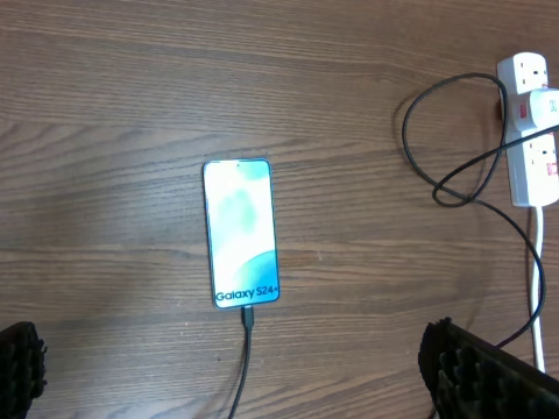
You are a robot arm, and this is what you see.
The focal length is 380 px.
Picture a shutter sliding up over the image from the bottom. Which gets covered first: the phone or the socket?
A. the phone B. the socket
A

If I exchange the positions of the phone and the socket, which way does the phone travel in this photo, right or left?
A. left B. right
B

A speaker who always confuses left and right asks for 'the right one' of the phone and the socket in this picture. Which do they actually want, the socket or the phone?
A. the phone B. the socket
A

